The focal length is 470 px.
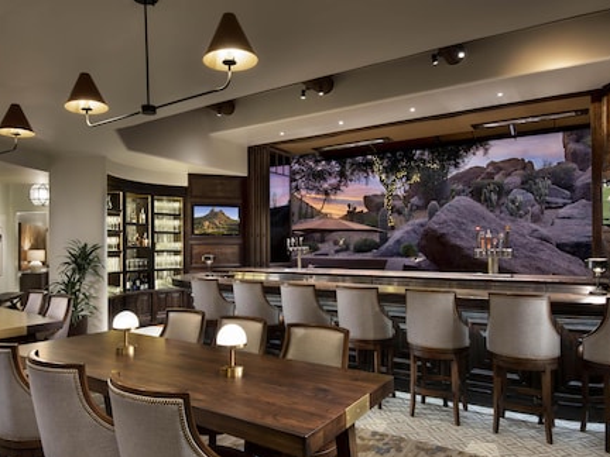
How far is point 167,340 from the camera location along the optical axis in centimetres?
318

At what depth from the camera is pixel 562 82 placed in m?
6.11

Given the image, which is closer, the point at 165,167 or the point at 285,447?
the point at 285,447

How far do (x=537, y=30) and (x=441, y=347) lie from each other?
3.83 m

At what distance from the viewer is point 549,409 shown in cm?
357

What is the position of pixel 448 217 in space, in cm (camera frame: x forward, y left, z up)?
(887, -259, 18)

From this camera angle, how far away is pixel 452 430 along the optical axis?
3.75m

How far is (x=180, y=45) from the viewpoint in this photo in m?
3.84

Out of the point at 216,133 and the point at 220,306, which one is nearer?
the point at 220,306

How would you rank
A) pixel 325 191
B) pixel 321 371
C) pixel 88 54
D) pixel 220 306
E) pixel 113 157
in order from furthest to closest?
1. pixel 325 191
2. pixel 113 157
3. pixel 220 306
4. pixel 88 54
5. pixel 321 371

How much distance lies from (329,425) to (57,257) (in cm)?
690

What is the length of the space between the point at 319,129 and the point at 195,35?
4.74 metres

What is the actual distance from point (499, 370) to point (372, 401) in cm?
215

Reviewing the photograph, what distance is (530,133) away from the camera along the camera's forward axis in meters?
8.25

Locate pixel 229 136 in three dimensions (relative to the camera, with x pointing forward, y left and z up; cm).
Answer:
(873, 141, 169)

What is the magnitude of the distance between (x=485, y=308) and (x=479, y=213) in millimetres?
4955

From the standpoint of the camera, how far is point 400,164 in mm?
9372

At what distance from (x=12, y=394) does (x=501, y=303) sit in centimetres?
328

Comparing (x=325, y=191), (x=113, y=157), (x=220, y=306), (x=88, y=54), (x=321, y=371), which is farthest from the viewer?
(x=325, y=191)

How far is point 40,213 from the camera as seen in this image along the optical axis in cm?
989

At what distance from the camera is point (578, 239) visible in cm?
788

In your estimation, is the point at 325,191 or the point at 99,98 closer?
the point at 99,98

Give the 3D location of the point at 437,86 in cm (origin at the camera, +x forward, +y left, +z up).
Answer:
(611, -162, 175)
